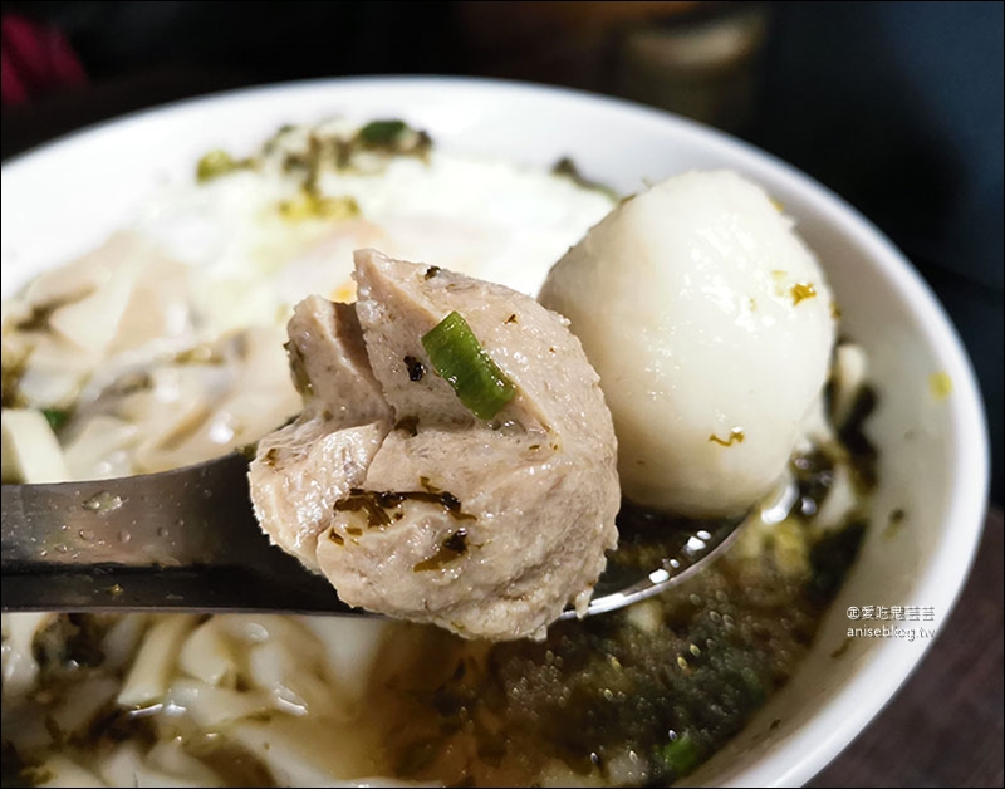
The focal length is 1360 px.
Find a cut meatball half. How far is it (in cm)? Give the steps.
Position in the image: (440, 457)
Endpoints: (312, 299), (579, 608)
Size in pixels = √((579 - 312)² + (608 - 299)²) = 408 px
True size ≈ 3.6 cm
Depth = focal length · true size / size in pixels = 1360 · 3.6 / 408 = 12.0 cm
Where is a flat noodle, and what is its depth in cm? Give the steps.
Position in the image: (155, 661)
Endpoints: (131, 706), (181, 614)
Size in pixels = √((181 - 131)² + (706 - 614)²) = 105 px
True size ≈ 1.2 cm
Depth = focal length · true size / size in pixels = 1360 · 1.2 / 105 = 15.5 cm
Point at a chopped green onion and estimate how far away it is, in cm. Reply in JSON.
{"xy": [467, 367], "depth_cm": 11.6}
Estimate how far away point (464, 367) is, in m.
0.116
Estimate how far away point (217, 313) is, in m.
0.185
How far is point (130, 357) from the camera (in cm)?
18.3
